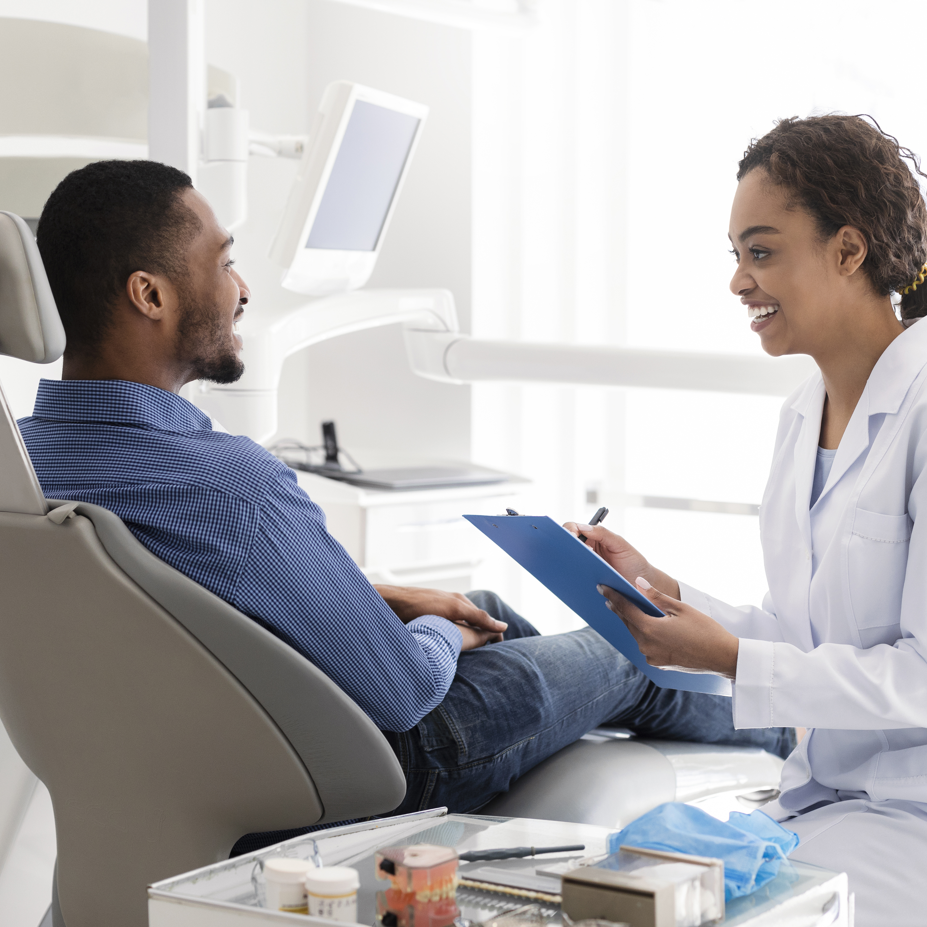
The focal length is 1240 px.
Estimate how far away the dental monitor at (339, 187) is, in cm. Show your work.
Endpoints: (381, 90), (310, 293)
Physical size ≈ 39.3 cm
Apparent size = √((381 − 310)² + (293 − 90)²) = 215 px
Depth = focal length × physical size ÷ apparent size = 1240 × 39.3 ÷ 215 = 226.7 cm
